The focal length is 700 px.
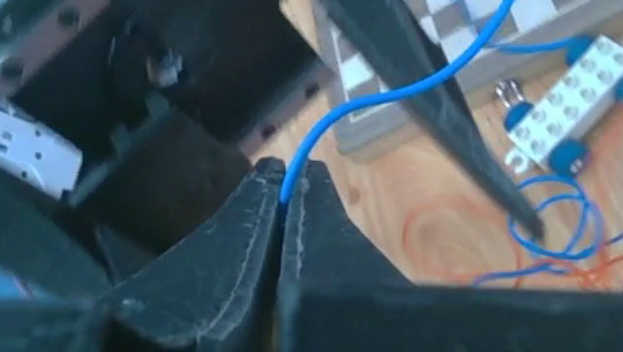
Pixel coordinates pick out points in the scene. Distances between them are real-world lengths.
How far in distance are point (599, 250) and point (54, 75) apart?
1.250 ft

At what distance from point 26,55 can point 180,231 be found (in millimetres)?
74

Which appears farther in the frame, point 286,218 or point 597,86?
point 597,86

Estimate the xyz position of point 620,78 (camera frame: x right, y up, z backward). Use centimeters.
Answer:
(20.5, 6.5, -45.5)

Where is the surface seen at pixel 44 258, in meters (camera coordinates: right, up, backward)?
(-0.068, -0.021, -0.182)

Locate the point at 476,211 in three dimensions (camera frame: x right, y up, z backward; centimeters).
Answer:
(12.1, -2.5, -51.8)

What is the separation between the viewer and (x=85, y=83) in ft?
0.617

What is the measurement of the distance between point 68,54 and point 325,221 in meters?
0.108

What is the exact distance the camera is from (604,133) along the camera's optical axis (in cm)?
47.8

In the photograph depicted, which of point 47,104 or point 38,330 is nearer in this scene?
point 38,330

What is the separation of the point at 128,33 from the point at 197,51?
0.019 meters

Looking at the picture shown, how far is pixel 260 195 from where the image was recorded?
11.7 cm

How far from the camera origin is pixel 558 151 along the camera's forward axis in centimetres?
46.9

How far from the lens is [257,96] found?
215 millimetres

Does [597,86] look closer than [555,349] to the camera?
No

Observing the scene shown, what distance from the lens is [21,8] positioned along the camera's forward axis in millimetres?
173

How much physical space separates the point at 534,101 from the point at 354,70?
16.0 cm

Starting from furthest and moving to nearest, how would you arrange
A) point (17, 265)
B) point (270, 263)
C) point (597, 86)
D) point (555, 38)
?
point (555, 38) → point (597, 86) → point (17, 265) → point (270, 263)

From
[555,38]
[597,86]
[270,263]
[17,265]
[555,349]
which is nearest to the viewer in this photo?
[555,349]

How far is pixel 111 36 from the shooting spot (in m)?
0.183

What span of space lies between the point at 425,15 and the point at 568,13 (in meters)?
0.124

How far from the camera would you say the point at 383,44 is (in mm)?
172

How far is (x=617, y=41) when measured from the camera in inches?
19.25
